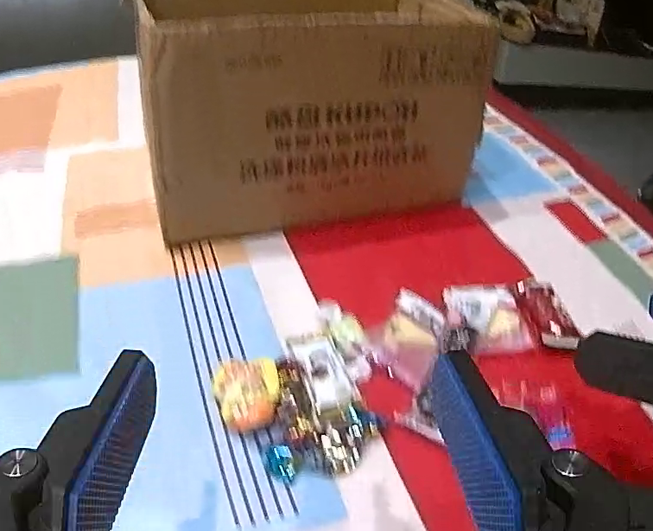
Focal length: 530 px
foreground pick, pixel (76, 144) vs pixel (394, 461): Pixel (394, 461)
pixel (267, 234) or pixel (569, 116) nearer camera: Pixel (267, 234)
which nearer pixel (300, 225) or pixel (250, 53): Pixel (250, 53)
